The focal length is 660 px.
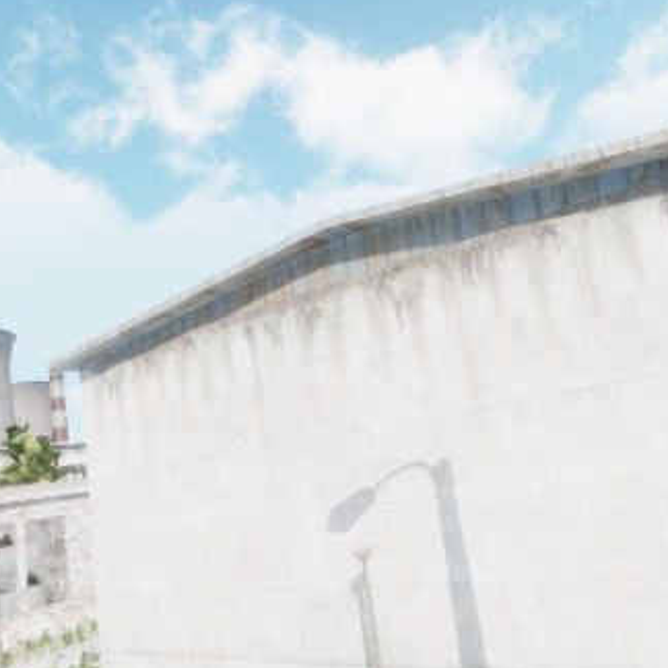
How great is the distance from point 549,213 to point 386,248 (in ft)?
9.60

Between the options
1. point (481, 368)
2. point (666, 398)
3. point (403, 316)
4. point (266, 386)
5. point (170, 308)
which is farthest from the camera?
point (170, 308)

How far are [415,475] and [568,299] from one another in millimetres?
3805

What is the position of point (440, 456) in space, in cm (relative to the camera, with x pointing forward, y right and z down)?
(1077, 177, 203)

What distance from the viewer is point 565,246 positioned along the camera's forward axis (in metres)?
9.81

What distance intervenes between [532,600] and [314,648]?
435 centimetres

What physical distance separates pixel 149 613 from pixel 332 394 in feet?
22.4

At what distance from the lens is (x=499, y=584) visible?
10.0 metres

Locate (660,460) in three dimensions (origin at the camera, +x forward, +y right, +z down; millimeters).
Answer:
(8831, 4492, 1743)

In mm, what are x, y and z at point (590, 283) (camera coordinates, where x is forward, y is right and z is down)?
(9554, 3802, -736)

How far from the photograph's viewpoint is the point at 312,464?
12.3 meters

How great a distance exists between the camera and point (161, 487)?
48.0ft

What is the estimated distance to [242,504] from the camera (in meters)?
13.2

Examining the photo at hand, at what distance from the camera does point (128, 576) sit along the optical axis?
15035 millimetres

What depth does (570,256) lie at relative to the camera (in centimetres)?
976

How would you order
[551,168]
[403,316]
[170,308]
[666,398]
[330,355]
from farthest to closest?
[170,308] → [330,355] → [403,316] → [551,168] → [666,398]

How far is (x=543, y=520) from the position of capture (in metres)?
9.71

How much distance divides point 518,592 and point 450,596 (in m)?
1.16

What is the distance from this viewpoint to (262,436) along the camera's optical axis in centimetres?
1304

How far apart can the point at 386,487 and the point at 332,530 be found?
1417 millimetres

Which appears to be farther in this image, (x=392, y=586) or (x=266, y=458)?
(x=266, y=458)

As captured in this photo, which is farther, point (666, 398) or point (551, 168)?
point (551, 168)
